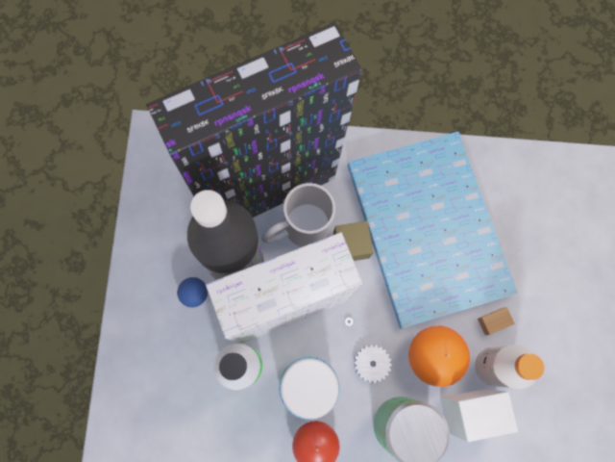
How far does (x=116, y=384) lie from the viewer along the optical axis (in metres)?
0.783

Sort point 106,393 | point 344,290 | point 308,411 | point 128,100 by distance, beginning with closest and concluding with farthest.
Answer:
point 344,290 → point 308,411 → point 106,393 → point 128,100

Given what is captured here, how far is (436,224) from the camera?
823 mm

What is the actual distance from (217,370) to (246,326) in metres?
0.095

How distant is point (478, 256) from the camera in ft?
2.673

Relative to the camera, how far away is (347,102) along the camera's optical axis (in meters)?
0.595

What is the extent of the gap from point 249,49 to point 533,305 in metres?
1.368

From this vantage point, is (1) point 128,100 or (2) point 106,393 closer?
(2) point 106,393

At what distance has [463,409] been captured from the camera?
2.303 ft

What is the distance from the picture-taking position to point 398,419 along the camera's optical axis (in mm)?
679

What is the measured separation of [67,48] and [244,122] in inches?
63.10

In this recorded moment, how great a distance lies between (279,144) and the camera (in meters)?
0.615

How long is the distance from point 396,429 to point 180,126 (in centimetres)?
41.5

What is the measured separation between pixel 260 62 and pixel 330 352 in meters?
0.421

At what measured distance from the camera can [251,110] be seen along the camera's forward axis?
0.522 m

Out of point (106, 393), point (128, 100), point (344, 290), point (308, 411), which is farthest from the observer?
point (128, 100)

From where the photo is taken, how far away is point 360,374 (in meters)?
0.784

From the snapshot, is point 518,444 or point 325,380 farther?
point 518,444

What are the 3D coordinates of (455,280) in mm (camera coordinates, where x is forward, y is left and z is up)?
(806, -203, -68)

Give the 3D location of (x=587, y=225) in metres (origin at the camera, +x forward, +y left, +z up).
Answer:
(0.851, -0.404, 0.008)

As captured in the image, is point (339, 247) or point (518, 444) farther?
point (518, 444)

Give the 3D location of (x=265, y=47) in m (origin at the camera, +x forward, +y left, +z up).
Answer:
(1.899, 0.134, 0.589)

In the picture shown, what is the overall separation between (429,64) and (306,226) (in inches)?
49.51
